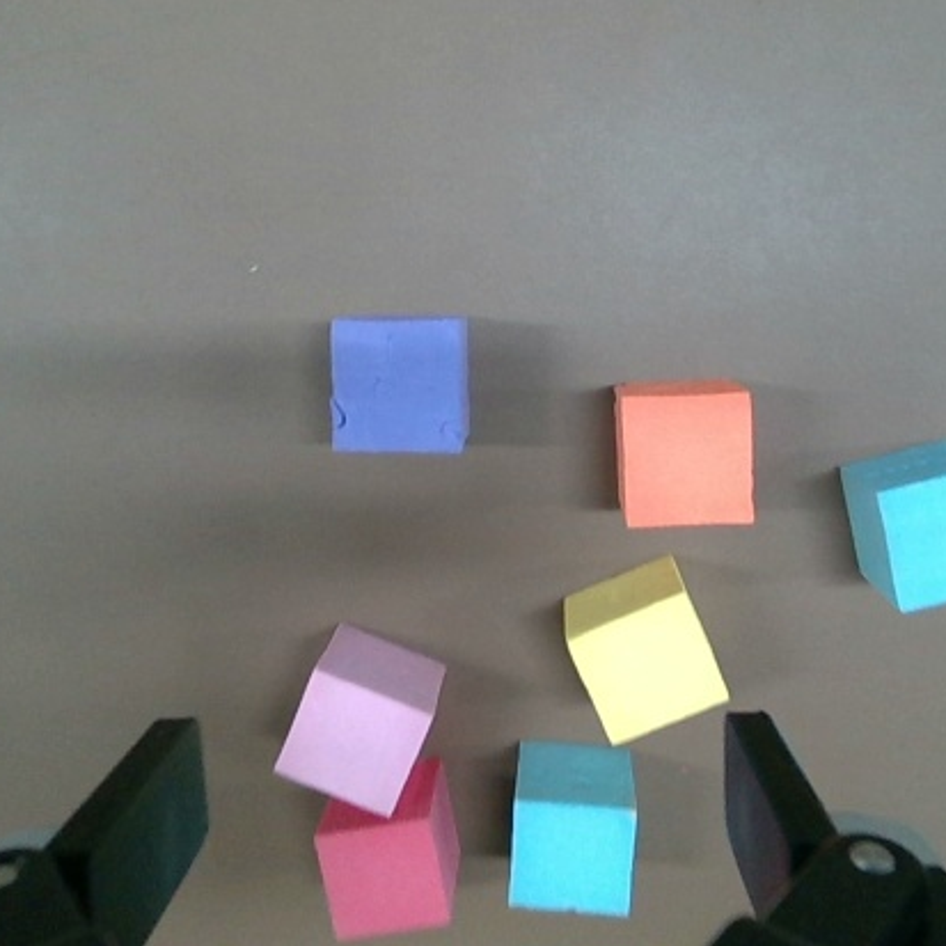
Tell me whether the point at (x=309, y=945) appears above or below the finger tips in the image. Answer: The point at (x=309, y=945) appears below the finger tips in the image.
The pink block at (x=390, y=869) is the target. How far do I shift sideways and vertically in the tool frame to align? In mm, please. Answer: The sideways and vertical offset from the gripper's axis to the pink block at (x=390, y=869) is 55 millimeters to the left and 207 millimeters down.
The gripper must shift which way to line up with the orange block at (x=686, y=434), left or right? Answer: My answer: right.
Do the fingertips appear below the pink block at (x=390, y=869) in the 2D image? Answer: No.
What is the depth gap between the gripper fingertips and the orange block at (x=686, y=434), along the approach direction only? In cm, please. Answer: 24.2 centimeters more.
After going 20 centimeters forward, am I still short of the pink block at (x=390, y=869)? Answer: yes
